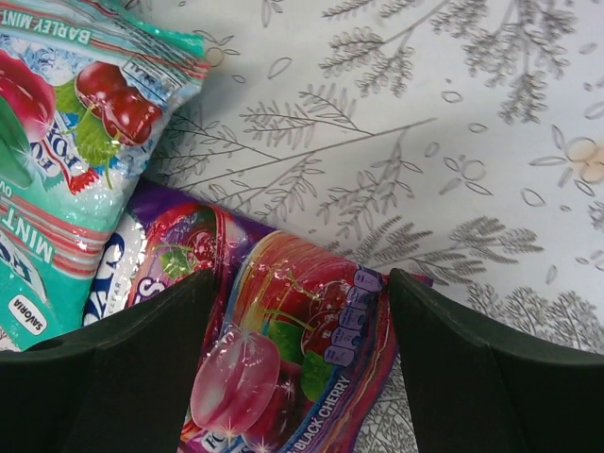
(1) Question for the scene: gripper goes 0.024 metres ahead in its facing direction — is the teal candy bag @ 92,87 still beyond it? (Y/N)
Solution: Y
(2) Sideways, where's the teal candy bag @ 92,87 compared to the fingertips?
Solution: Looks like 7.5 centimetres left.
